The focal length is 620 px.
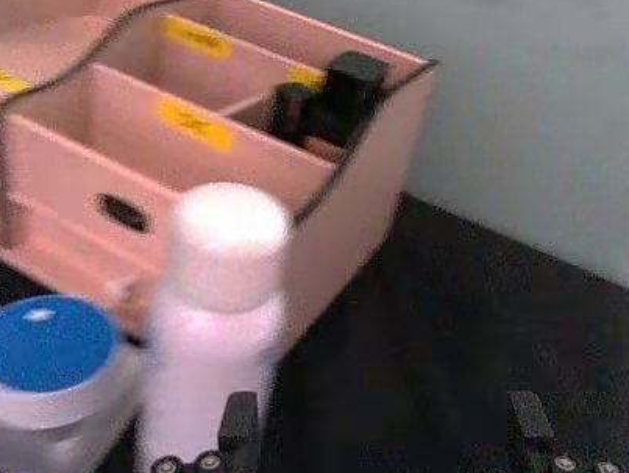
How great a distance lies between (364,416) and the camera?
31.9 centimetres

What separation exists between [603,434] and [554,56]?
10.15 inches

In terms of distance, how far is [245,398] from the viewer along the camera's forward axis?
15.7 centimetres

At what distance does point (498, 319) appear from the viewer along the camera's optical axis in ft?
1.310

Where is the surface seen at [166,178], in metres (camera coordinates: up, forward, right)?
(0.034, 0.361, -0.085)

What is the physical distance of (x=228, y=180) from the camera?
0.338 metres

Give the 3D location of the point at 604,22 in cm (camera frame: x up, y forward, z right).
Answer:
(14.7, 40.3, 19.9)

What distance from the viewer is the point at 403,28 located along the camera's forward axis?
470mm

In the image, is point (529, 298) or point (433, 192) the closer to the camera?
point (529, 298)

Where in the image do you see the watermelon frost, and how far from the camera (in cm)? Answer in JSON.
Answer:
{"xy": [42, 381], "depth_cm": 23.4}

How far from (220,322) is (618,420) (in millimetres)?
272

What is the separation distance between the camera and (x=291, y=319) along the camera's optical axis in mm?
325

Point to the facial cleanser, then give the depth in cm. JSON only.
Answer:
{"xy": [209, 328], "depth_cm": 18.8}

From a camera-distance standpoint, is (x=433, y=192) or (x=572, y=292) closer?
(x=572, y=292)

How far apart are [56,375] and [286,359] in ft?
0.432

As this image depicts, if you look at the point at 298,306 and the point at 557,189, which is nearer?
the point at 298,306

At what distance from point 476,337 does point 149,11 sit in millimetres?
284

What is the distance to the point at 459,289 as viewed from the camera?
0.418 meters

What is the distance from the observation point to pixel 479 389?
34.6 cm
